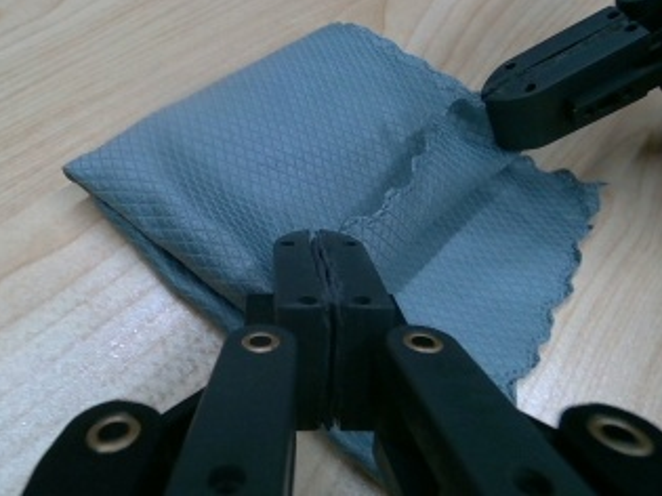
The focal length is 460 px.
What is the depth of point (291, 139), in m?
0.137
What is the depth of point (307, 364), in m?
0.076
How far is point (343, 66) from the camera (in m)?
0.166
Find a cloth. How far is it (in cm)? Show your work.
Location: (335, 141)
Edges: (171, 106), (549, 326)
Apparent span = sqrt((549 - 171)^2 + (326 - 106)^2) = 437 px
Physical span: about 12.9 cm
Distance = focal length * physical span / apparent span = 460 * 12.9 / 437 = 13.6 cm
